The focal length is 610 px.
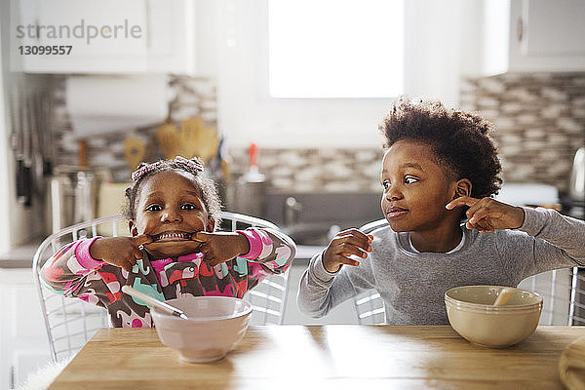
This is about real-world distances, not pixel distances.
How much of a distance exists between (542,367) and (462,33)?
5.71 ft

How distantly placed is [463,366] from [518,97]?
176cm

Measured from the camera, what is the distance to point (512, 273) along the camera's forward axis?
122 cm

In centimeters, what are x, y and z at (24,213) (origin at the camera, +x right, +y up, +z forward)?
(-90, -6, 204)

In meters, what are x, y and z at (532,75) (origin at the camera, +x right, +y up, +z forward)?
(0.93, 0.46, 2.35)

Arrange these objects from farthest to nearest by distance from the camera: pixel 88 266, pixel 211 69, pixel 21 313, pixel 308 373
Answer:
pixel 211 69, pixel 21 313, pixel 88 266, pixel 308 373

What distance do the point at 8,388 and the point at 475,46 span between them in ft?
6.52

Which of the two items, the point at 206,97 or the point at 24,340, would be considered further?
the point at 206,97

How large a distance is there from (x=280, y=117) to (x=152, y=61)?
0.58 metres

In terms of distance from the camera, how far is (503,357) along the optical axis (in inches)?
34.7

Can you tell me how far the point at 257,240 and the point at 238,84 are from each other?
1187mm

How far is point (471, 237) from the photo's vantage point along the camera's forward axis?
1.26 metres

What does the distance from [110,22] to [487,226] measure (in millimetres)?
1385

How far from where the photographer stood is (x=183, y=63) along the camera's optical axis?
207 cm

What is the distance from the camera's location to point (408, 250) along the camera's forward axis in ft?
4.20

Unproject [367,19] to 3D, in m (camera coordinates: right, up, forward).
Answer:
(0.29, 0.69, 2.38)

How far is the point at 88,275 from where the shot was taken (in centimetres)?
123

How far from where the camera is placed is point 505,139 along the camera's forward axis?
93.7 inches

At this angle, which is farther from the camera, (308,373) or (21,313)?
(21,313)

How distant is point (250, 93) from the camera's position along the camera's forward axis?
237cm

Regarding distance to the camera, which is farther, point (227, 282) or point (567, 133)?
point (567, 133)

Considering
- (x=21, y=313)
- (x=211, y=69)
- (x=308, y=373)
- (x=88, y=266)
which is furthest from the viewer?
(x=211, y=69)

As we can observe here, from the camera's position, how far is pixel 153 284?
1236mm
